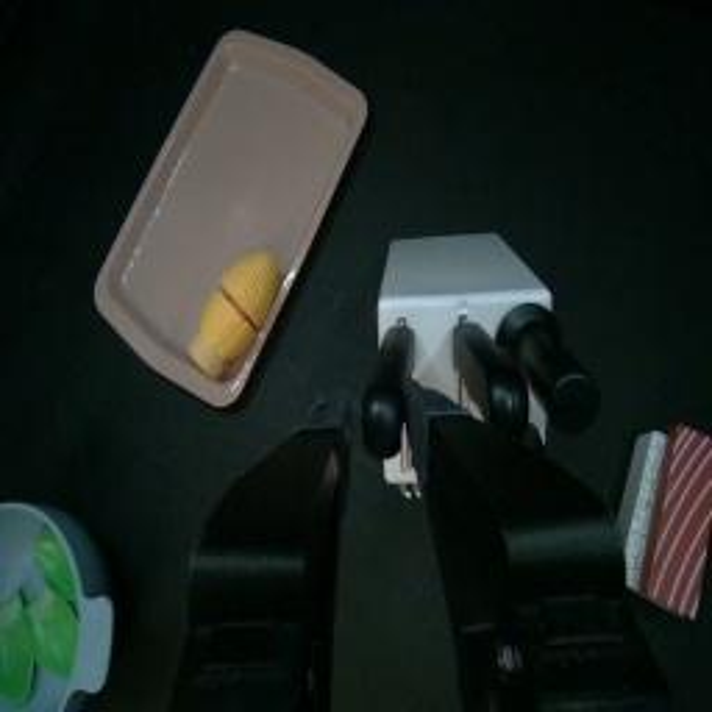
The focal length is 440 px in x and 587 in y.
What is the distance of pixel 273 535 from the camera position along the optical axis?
0.075 metres

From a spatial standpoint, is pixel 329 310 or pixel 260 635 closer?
pixel 260 635

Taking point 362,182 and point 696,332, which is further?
point 362,182

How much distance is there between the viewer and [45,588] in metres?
0.321

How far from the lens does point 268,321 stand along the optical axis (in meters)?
0.319

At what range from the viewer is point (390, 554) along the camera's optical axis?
283mm

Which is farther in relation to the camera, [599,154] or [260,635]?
[599,154]

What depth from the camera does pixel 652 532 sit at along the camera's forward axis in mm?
241

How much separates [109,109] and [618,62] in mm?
437

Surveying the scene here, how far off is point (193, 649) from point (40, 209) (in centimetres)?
44.6

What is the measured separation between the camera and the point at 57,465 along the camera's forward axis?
1.122 ft

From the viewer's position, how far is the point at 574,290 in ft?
0.963

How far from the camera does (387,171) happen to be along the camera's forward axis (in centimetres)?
33.9

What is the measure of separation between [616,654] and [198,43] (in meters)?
0.464

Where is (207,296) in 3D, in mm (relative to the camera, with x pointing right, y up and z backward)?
(-116, 36, -342)

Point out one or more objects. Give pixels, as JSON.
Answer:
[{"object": "cleaver", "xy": [546, 349]}]

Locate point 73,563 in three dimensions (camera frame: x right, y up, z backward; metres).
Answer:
(-0.182, -0.100, -0.280)

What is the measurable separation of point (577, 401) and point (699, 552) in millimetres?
177
